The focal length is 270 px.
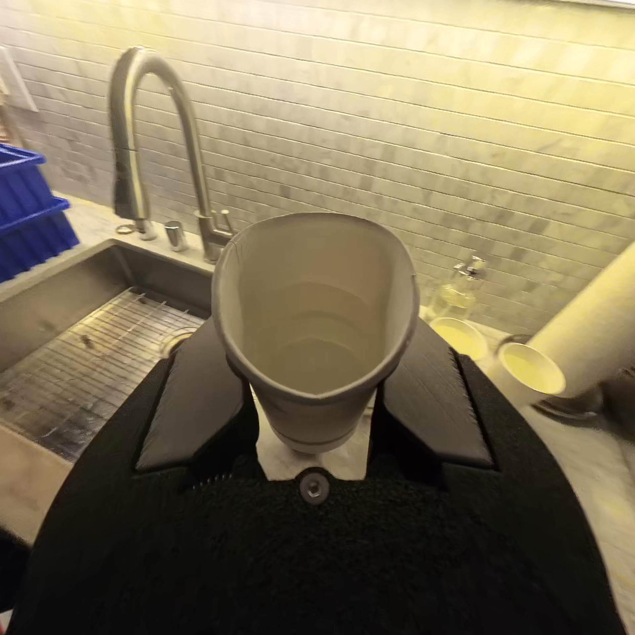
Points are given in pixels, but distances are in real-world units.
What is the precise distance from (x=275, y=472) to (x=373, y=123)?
0.562 metres

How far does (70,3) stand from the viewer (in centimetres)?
48.6

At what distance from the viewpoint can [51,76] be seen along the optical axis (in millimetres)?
593

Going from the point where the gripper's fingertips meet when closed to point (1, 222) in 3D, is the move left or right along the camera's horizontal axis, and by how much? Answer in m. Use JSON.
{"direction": "left", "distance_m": 0.610}

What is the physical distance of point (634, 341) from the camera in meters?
0.371

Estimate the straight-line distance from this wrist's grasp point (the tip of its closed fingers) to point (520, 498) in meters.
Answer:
0.118

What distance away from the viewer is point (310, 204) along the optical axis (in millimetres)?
577

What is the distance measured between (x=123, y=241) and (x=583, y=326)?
982mm

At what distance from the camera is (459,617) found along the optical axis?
38 millimetres

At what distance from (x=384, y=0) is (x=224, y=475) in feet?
1.819

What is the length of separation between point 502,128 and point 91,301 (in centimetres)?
96.3

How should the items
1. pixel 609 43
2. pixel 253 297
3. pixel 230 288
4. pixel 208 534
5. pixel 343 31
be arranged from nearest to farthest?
pixel 208 534
pixel 230 288
pixel 253 297
pixel 609 43
pixel 343 31

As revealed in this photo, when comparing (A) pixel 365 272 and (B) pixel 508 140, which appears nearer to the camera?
(A) pixel 365 272

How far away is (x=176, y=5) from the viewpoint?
0.435 m

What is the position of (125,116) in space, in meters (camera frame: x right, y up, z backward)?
(-0.235, 0.247, -0.326)

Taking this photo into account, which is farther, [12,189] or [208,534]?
[12,189]

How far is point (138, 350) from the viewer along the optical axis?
67.1cm

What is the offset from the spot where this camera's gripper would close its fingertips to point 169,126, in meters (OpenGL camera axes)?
(-0.318, 0.396, -0.421)

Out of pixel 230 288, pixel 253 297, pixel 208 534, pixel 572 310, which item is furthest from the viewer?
pixel 572 310

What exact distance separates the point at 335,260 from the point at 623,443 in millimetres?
627

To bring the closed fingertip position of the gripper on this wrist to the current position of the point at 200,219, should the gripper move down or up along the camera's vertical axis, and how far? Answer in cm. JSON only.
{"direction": "up", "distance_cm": 20.3}

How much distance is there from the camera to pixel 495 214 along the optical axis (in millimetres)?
468

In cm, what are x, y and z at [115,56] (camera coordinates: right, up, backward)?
(-39.5, 50.9, -52.1)

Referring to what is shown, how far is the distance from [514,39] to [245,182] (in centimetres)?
48.8

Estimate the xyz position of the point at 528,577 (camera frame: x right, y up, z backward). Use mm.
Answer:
(33, -40, -41)

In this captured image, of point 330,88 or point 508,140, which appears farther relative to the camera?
point 330,88

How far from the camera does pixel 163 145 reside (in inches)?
23.89
